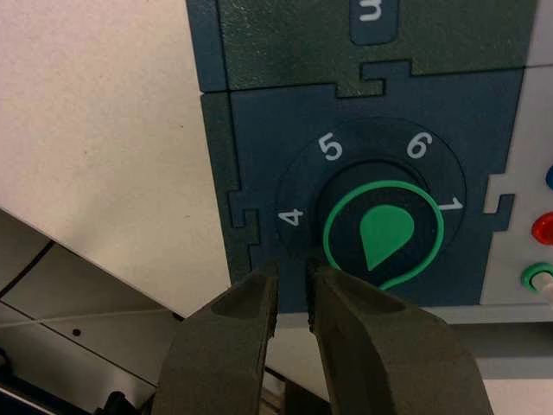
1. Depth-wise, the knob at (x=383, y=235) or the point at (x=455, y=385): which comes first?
the point at (x=455, y=385)
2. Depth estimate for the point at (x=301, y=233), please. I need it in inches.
6.0 inches
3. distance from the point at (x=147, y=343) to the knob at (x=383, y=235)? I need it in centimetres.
39.7 centimetres
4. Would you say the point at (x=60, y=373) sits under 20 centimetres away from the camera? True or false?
false
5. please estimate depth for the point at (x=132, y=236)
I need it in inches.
10.2 inches
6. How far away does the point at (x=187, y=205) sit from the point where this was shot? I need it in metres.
0.247 metres
